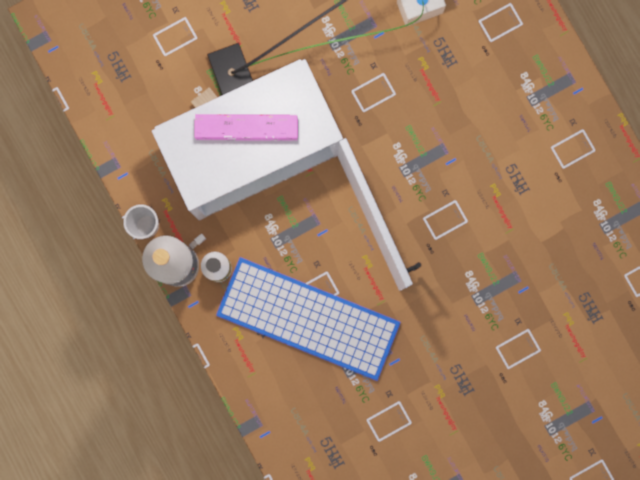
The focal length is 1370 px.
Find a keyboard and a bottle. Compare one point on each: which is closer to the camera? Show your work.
Keyboard: pixel (308, 318), depth ≈ 283.1 cm
Bottle: pixel (170, 261), depth ≈ 257.0 cm
Depths: 257.0 < 283.1
Answer: bottle
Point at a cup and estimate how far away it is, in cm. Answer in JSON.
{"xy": [141, 222], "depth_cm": 285.5}
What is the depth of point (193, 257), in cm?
273.3
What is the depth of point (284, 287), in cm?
283.3
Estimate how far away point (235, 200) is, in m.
2.847
